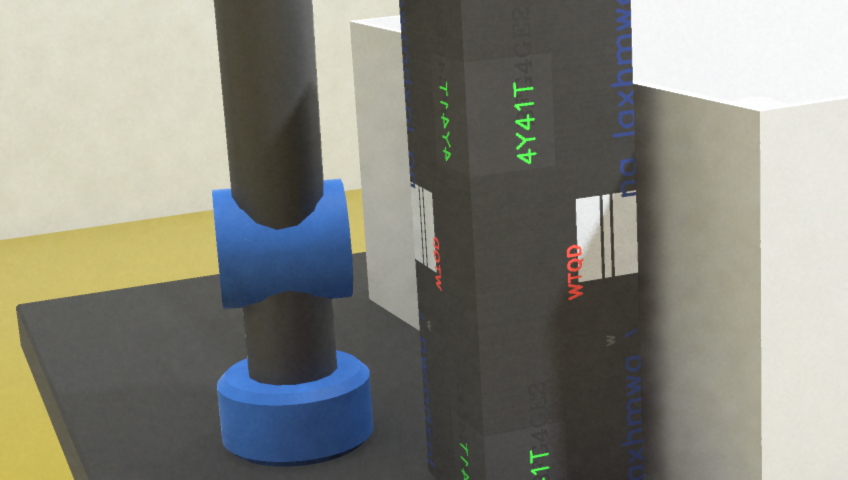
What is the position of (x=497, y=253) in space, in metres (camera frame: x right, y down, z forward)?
(0.028, 0.005, 0.597)

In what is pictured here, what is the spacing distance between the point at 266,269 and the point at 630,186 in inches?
6.71

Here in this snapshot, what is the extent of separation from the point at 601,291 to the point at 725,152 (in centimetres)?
7.8

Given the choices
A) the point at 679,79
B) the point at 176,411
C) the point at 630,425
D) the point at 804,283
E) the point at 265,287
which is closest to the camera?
the point at 804,283

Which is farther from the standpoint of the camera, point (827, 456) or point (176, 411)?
point (176, 411)

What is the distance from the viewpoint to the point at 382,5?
4338 millimetres

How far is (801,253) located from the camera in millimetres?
574

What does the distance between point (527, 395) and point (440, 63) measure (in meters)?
0.135

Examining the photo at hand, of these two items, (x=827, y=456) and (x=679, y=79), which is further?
(x=679, y=79)

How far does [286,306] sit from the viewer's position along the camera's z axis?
694 mm

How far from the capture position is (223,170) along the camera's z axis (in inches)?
168.10

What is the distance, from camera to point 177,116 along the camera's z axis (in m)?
4.190

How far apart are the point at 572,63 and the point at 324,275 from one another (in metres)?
0.163

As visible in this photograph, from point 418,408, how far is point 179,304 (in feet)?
0.832

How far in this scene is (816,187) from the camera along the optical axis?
57.0cm

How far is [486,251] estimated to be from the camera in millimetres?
595

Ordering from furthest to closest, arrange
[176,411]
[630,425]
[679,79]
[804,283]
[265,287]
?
[679,79] → [176,411] → [265,287] → [630,425] → [804,283]

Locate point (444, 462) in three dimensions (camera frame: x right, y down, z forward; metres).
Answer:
(0.009, 0.095, 0.663)

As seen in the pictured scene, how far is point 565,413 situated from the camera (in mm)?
623

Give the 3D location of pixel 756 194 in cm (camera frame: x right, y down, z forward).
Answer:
(12.1, -1.6, 56.3)

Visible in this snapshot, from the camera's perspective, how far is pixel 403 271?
89.2cm

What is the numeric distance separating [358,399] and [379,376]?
105 millimetres
